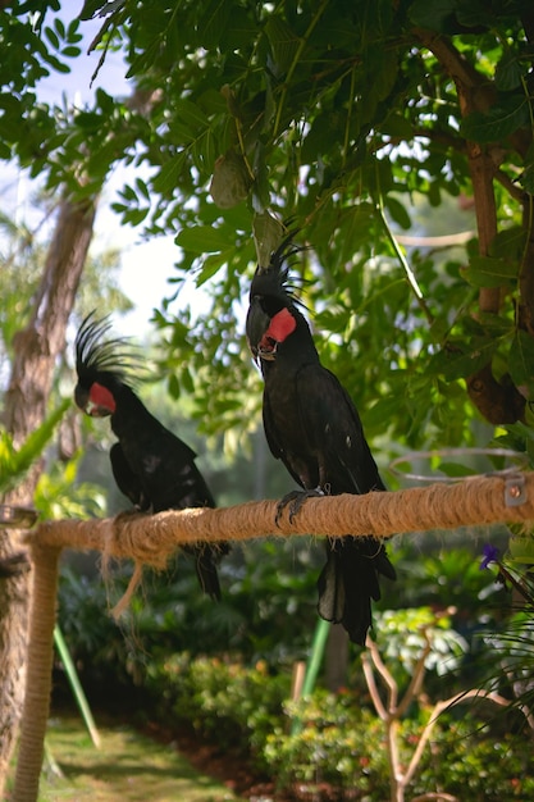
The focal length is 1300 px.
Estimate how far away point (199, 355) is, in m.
2.846
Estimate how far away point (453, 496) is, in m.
1.561
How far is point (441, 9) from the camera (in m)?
1.673
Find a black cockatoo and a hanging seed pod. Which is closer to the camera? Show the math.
Black cockatoo: pixel (315, 438), depth ~ 202.4 cm
Hanging seed pod: pixel (229, 180), depth ~ 176.6 cm
Depths: 176.6 < 202.4
Answer: hanging seed pod
